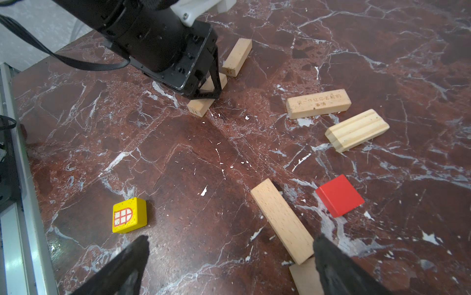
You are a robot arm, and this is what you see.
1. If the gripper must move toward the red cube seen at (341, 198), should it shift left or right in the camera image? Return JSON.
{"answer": "right"}
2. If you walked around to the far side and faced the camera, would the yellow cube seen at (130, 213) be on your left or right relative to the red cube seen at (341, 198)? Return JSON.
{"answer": "right"}
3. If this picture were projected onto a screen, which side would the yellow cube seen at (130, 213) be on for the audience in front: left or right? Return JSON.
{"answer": "left"}
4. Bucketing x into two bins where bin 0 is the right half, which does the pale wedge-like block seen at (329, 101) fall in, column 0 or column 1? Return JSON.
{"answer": "column 0"}
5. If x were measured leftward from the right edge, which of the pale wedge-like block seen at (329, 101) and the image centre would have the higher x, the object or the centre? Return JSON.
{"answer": "the centre"}
